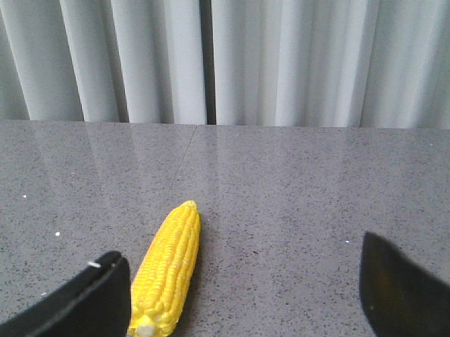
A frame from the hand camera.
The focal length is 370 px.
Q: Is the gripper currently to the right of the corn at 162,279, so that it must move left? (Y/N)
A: Y
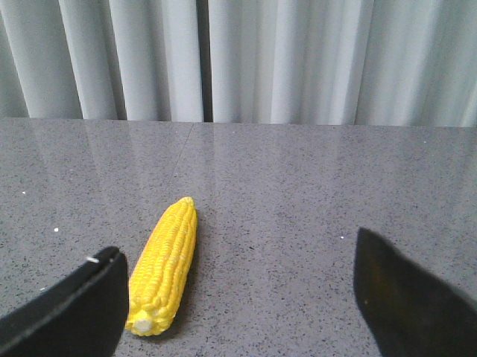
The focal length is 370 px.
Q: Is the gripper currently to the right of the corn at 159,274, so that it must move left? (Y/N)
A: Y
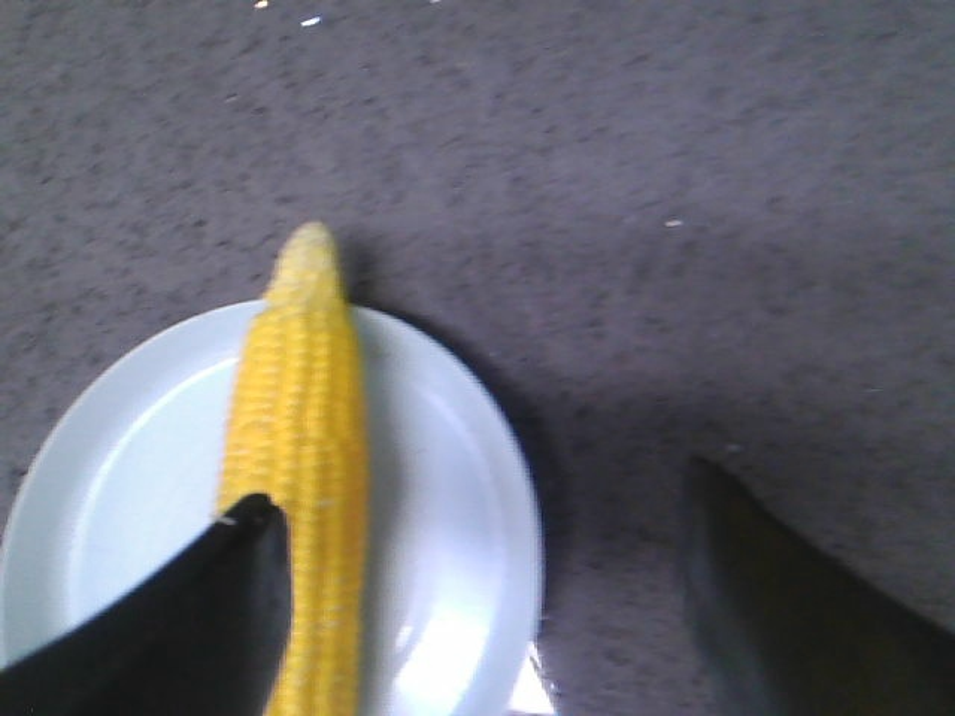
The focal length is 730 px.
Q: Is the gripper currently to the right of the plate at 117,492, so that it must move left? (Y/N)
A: Y
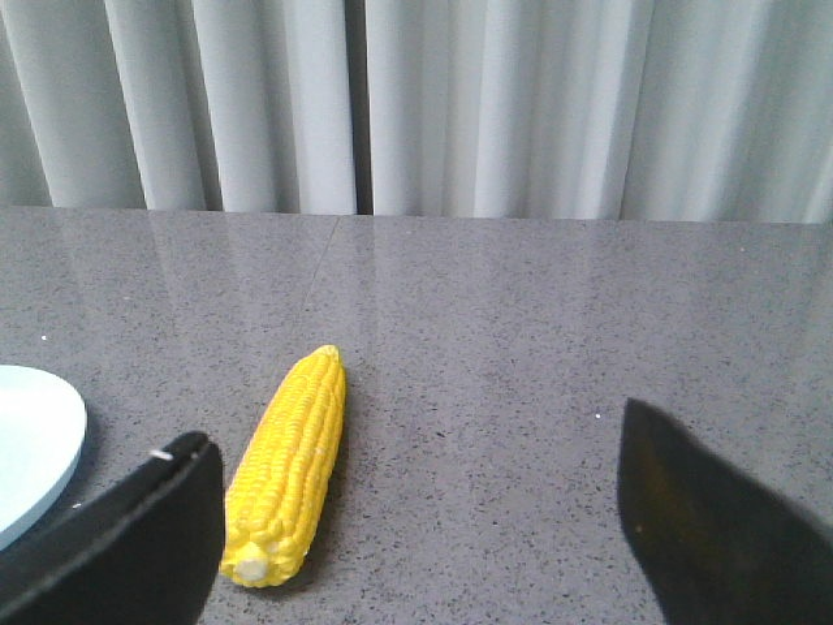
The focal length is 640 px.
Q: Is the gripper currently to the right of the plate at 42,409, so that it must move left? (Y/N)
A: Y
